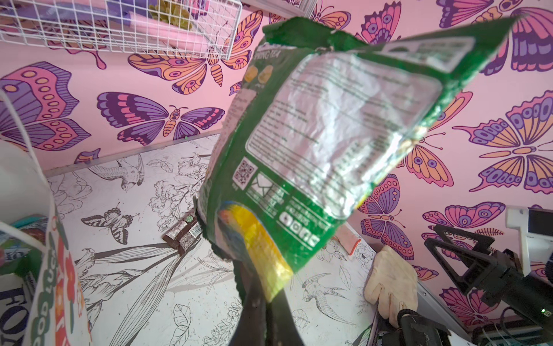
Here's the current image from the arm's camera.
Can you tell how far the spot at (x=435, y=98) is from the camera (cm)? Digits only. 5.7
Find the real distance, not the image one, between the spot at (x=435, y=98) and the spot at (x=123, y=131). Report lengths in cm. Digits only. 61.1
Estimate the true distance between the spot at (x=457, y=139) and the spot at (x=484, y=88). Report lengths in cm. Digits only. 11.7
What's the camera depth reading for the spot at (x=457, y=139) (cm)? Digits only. 50.7
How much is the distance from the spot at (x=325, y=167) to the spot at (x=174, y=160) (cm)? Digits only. 57.4
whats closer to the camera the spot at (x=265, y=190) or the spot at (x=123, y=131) spot at (x=265, y=190)
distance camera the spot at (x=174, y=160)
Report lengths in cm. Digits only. 56.6
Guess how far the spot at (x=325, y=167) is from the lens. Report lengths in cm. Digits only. 6.9
